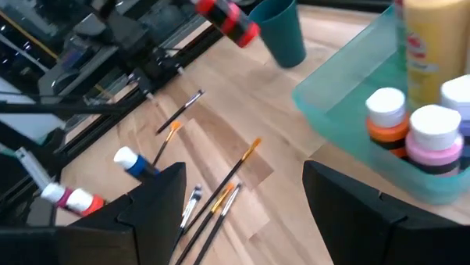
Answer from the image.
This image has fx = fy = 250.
### Sideways bump of the white cap at pixel (386, 102) with the gripper: leading edge is left or right, camera view?
right

### If the arm carries something sideways from the white cap at pixel (386, 102) to the dark green cup at pixel (290, 49), which direction does it move across the picture, left or right?
left

### If this image were projected onto a thin screen and watched from in front of the screen, would the pink paint bottle at pixel (434, 138) appear to the left or right of the dark green cup at pixel (290, 49)?
right

### With scissors working down from the picture's top, which of the dark green cup at pixel (290, 49) or the pink paint bottle at pixel (434, 138) do they reach first?
the dark green cup

### Where would the pink paint bottle at pixel (434, 138) land, bottom or top, once the image is given a quarter-turn clockwise?
bottom

### A horizontal line sweeps up the photo from the bottom edge. Which of the white cap at pixel (386, 102) or the dark green cup at pixel (290, 49) does it touch first?
the white cap

